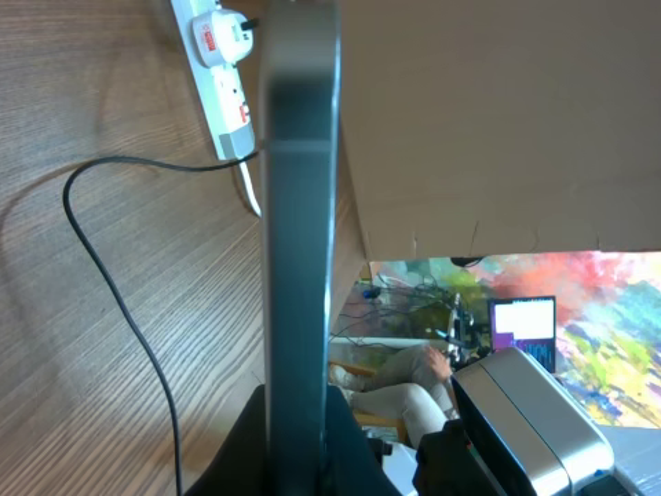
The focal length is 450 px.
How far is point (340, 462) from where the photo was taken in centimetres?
6.3

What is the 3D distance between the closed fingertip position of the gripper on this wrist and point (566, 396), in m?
0.082

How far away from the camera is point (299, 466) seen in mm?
67

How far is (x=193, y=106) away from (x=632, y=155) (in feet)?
2.309

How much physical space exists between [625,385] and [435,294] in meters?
1.151

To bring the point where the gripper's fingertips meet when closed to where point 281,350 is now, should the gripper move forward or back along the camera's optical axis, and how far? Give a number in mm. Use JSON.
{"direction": "back", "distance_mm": 34}

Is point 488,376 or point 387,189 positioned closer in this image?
point 488,376

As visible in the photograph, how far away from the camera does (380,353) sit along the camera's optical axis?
2180 mm

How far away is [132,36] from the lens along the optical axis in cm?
38.6

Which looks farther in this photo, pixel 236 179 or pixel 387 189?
pixel 387 189

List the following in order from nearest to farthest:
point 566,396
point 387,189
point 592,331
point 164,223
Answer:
point 566,396
point 164,223
point 387,189
point 592,331

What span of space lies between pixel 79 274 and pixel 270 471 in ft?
1.047

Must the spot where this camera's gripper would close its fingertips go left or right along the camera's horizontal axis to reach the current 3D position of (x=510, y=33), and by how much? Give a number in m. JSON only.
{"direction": "right", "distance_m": 0.287}

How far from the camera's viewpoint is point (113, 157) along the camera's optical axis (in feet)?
1.182

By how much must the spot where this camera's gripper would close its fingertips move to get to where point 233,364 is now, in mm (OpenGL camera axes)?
(-107, -103, -423)

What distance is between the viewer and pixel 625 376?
2539 mm

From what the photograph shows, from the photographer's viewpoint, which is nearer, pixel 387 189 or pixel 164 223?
pixel 164 223

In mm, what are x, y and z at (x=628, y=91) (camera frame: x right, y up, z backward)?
(458, 241, -717)

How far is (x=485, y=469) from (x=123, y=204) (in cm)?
33.1

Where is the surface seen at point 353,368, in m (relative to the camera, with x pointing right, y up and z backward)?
(0.103, -0.566, -2.110)

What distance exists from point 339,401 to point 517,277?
2555 millimetres

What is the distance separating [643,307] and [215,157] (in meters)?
2.553

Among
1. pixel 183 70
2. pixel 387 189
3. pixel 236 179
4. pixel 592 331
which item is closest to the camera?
pixel 183 70

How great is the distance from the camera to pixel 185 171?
44.7cm

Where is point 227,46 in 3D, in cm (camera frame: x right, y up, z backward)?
(-10.0, 19.7, -42.8)

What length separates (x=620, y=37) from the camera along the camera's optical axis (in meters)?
0.685

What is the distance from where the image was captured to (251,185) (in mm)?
543
